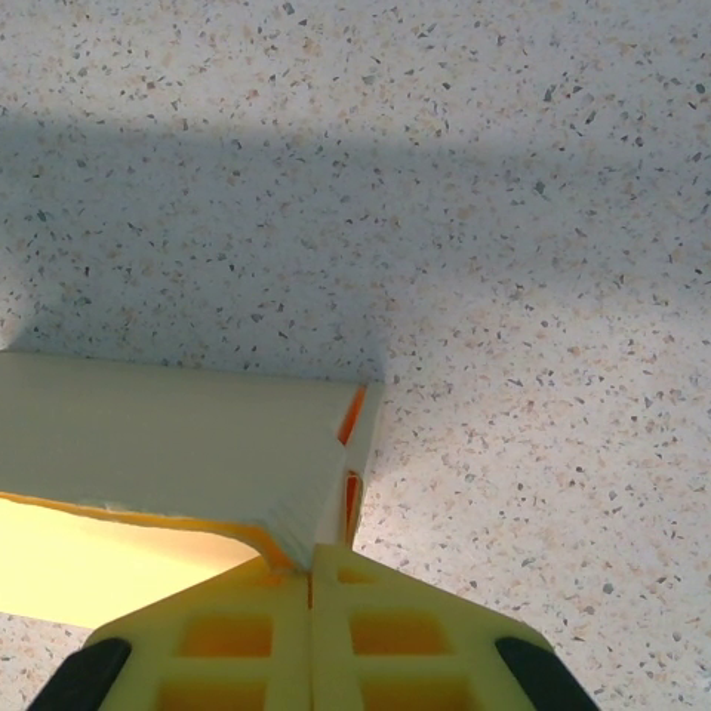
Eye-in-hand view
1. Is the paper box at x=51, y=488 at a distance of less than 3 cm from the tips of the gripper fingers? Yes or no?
No
